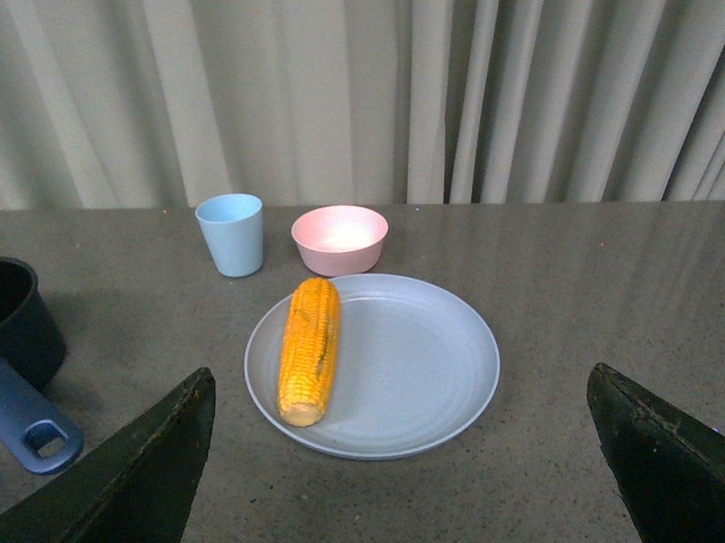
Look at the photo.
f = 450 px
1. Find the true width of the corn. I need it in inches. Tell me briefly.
Maybe 1.8 inches.
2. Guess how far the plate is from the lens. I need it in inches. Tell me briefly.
Maybe 16.3 inches.
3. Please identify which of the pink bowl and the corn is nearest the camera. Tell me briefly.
That would be the corn.
